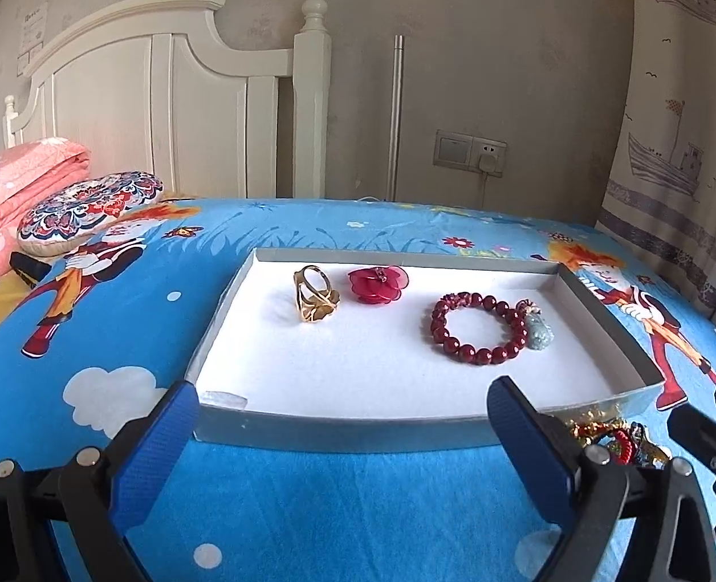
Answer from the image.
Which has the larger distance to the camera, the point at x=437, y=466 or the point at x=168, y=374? the point at x=168, y=374
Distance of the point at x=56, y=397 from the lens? 16 cm
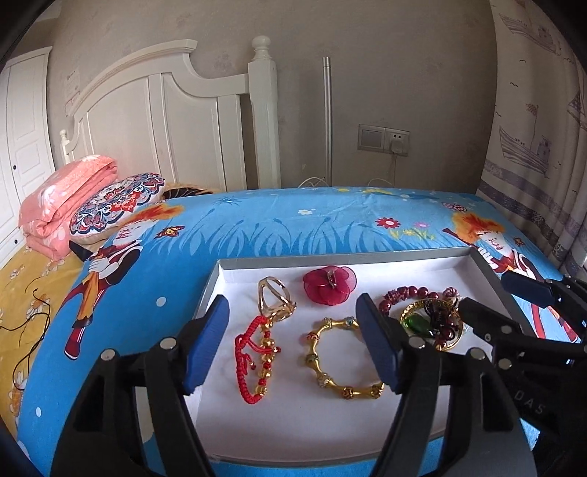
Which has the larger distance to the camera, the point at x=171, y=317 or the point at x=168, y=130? the point at x=168, y=130
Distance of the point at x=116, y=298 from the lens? 20 cm
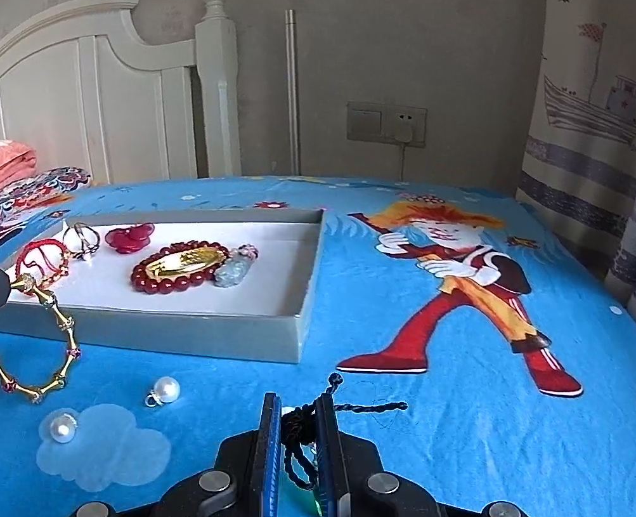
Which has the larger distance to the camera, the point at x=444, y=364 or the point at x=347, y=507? the point at x=444, y=364
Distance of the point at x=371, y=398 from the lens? 19 cm
